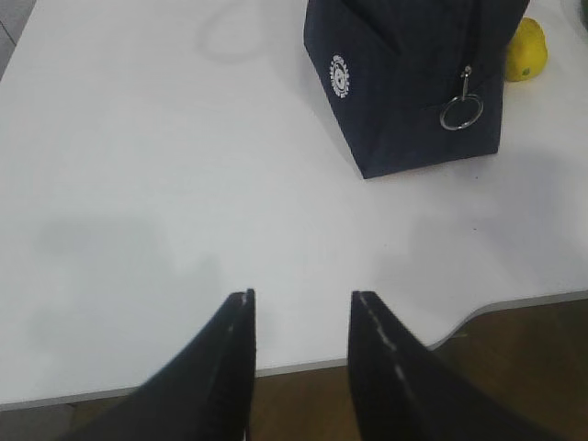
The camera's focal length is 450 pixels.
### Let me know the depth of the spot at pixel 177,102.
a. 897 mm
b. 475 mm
b

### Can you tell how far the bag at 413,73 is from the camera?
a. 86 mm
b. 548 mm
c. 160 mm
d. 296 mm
d

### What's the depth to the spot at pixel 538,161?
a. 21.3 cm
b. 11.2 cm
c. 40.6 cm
c

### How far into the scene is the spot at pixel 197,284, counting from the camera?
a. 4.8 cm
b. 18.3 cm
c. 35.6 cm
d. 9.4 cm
c

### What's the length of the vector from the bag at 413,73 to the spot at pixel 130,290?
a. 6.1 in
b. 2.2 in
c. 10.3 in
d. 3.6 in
c

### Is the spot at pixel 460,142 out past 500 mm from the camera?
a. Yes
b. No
b

